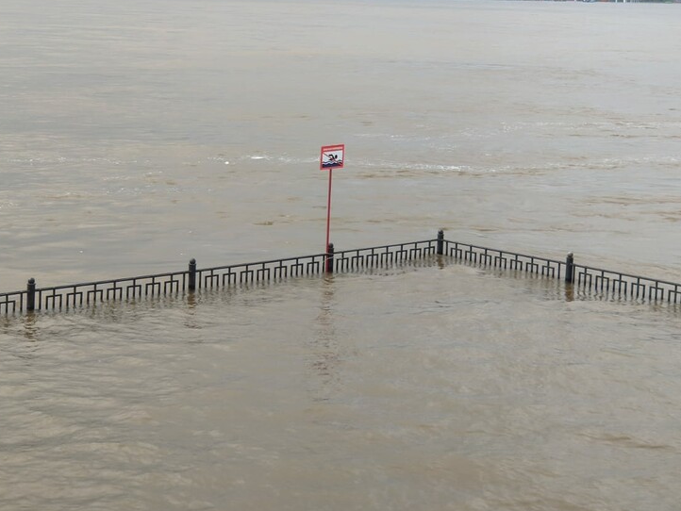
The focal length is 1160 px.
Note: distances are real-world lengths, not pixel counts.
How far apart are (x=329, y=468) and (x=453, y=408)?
10.1 feet

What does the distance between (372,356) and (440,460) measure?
4.60 m

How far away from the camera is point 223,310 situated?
23097 millimetres

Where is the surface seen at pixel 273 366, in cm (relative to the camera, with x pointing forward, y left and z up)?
(2006, 117, -192)

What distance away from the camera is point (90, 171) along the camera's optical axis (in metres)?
42.4

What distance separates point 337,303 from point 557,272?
5.99 metres

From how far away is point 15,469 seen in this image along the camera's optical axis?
50.4 ft

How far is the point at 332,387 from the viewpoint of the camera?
18982 millimetres

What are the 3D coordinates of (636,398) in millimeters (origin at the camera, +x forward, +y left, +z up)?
(19001, -4812, -2324)

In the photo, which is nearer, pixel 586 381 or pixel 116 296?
pixel 586 381

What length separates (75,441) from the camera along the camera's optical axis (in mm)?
16366

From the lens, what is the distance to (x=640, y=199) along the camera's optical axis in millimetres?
40863

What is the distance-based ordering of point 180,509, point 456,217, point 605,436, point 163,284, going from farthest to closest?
1. point 456,217
2. point 163,284
3. point 605,436
4. point 180,509

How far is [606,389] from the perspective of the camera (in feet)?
63.5

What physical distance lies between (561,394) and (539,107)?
5223 centimetres

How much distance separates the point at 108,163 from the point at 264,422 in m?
28.5

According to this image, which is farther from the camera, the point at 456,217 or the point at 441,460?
the point at 456,217

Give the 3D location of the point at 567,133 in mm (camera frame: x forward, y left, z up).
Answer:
(58821, -11509, 6202)

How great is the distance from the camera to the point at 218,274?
25.3 meters

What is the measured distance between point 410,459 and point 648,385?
543 cm

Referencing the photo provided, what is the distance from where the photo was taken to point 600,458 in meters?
16.5

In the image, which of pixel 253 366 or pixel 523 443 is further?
pixel 253 366

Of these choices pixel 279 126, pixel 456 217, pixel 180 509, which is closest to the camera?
pixel 180 509
